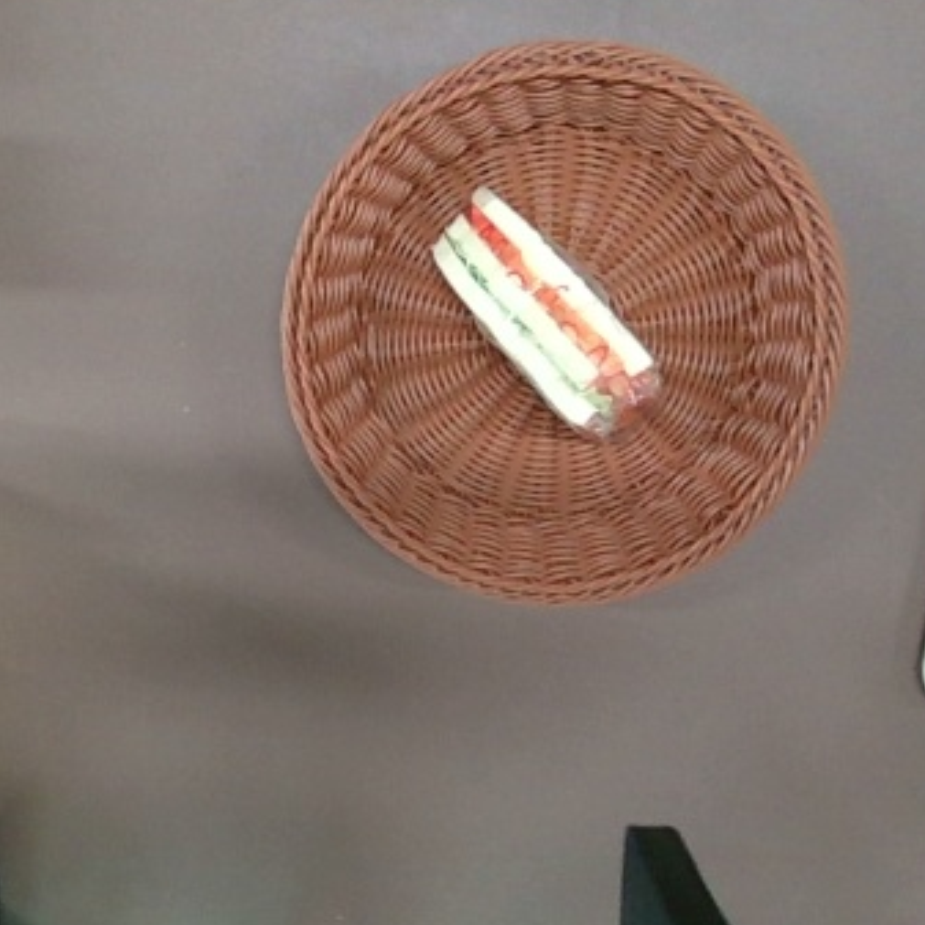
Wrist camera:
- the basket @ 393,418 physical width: 0.290 m
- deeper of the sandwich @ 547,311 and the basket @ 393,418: The basket
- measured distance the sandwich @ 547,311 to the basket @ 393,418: 0.135 m
